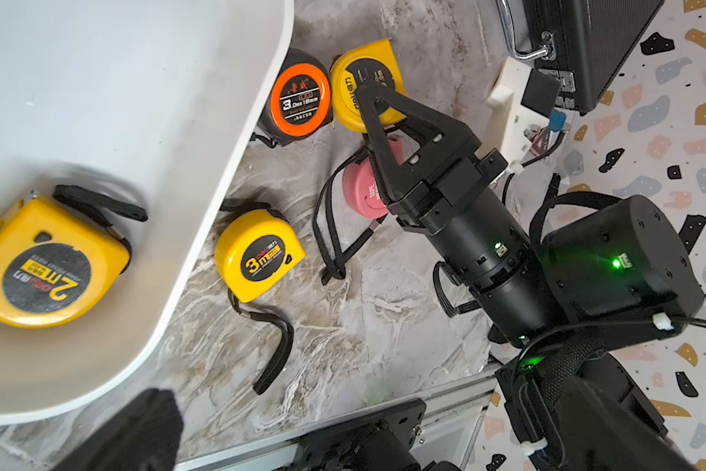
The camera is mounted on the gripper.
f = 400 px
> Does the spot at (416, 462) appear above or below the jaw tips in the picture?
below
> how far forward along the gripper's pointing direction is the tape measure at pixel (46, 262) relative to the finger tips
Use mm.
99
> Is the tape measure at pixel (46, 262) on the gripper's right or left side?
left
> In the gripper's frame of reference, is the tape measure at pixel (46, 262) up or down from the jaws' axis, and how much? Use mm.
37 down
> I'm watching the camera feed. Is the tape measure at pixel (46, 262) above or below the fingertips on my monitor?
above
